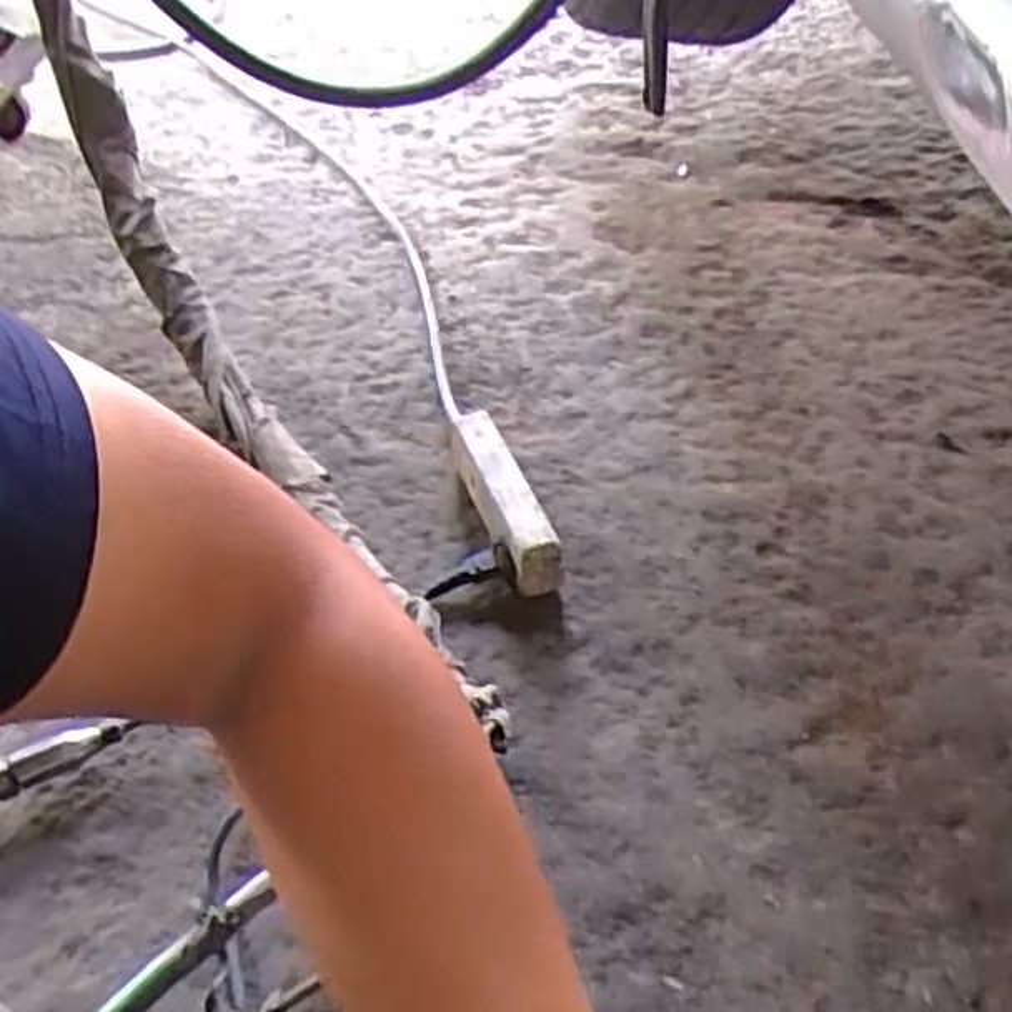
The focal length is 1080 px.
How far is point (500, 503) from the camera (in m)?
0.79
